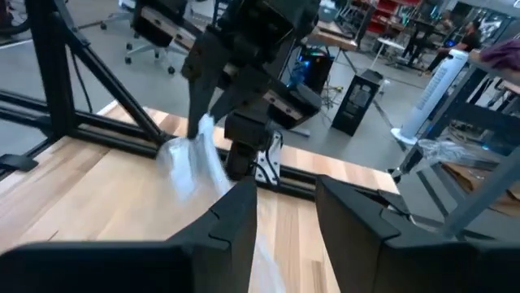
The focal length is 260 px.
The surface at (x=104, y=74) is 15.6 centimeters above the table.
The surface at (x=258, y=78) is 29.4 centimeters above the table.
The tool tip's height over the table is 30.0 centimeters.
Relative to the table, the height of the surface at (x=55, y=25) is 21.8 centimeters.
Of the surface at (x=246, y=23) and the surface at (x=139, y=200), the surface at (x=246, y=23) is higher.
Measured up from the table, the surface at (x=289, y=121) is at 24.6 centimeters.
